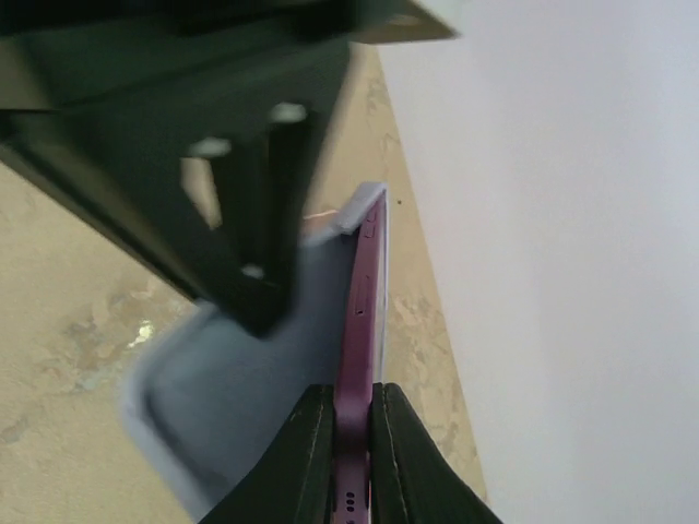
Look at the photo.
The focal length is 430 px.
Is it the case that pixel (625, 326) is closer to the camera than pixel (521, 382)? Yes or no?
yes
What is the depth value of pixel (162, 379)?
9.5 cm
How far does the camera sit from pixel (678, 151)?
39.9 cm
how far is pixel (678, 151) from pixel (19, 205) in real life
53.4 cm
